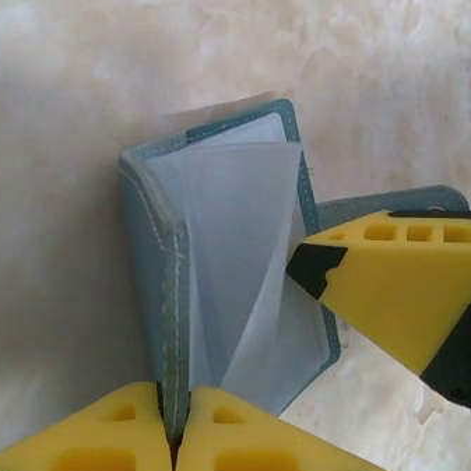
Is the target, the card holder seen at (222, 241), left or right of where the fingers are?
right
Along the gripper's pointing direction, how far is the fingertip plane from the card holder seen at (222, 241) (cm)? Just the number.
7.7
